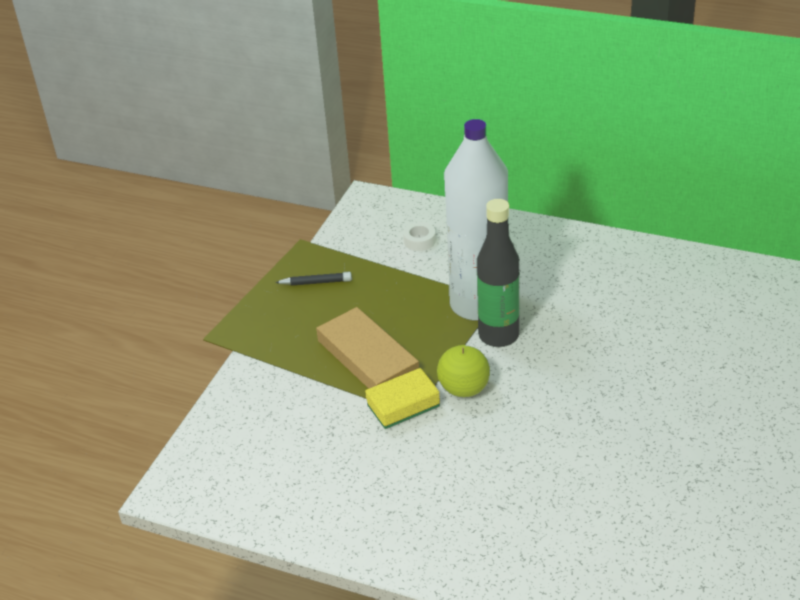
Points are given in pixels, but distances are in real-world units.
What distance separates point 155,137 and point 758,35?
1741 mm

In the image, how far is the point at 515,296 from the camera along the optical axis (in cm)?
173.1

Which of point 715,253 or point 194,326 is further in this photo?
point 194,326

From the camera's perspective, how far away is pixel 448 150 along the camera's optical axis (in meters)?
2.236

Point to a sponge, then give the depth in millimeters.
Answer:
(402, 398), 1665 millimeters

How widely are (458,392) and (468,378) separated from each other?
1.06 inches

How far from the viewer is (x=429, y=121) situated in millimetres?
2211

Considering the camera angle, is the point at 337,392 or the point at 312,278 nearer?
the point at 337,392

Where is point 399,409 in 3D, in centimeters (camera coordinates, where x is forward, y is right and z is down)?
(165.3, -0.1, 14.7)

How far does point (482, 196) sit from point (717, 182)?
1.888 feet

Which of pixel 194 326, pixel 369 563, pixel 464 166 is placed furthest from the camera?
pixel 194 326

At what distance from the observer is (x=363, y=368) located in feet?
5.640

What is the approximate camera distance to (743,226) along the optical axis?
2103mm

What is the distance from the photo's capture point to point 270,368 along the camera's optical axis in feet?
5.820

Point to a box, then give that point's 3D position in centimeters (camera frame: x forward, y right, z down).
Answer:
(365, 348), at (175.0, -4.9, 6.9)

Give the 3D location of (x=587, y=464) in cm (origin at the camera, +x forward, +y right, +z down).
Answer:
(159.9, 24.3, 21.3)

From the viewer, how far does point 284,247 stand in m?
3.004

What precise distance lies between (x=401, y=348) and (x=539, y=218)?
400mm

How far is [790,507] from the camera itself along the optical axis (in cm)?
152.6
